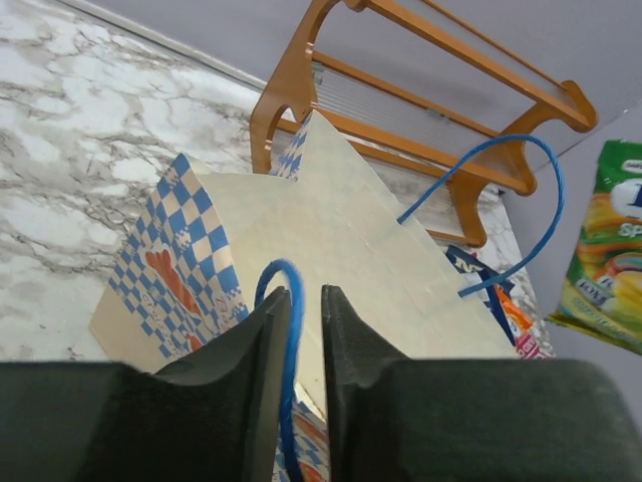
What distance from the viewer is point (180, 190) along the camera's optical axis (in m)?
0.205

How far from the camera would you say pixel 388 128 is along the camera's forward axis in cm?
58.3

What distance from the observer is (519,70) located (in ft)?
2.063

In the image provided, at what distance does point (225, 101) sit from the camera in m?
0.645

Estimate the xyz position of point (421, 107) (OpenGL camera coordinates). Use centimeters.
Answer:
(16.4, 23.4, -66.3)

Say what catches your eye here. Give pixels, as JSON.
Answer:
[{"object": "blue cord handle", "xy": [276, 270]}]

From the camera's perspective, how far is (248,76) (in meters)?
0.703

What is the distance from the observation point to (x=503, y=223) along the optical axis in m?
0.952

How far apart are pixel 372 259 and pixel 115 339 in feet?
0.794

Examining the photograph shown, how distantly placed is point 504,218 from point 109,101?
86.4 centimetres

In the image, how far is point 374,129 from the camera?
539mm

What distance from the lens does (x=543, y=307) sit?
870 millimetres

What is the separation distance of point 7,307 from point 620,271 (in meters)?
0.545

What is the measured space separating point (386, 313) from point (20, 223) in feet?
1.258

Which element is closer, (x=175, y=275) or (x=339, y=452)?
(x=339, y=452)

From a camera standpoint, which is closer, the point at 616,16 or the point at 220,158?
the point at 220,158

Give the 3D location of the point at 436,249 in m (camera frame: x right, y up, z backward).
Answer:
(0.083, -0.002, -0.291)

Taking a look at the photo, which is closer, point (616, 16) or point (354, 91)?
point (354, 91)
